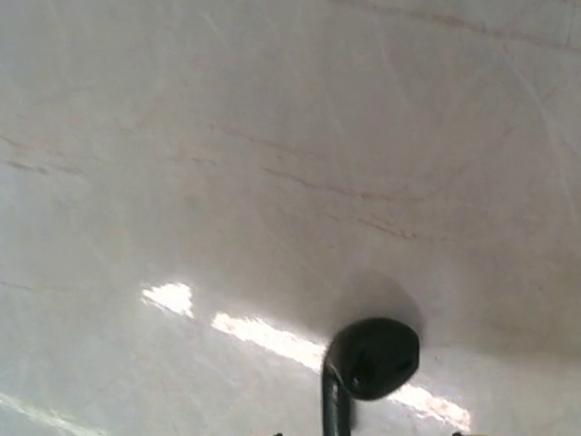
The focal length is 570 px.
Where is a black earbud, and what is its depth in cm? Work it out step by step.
Location: (371, 358)
Endpoints: (326, 350), (379, 398)
Size in the image = √((379 - 326)² + (398 - 350)²) = 72 px
True size ≈ 1.4 cm
Distance = focal length · true size / size in the image = 570 · 1.4 / 72 = 11.1 cm
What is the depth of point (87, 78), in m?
0.103
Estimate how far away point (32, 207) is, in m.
0.115
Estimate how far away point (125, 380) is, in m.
0.125
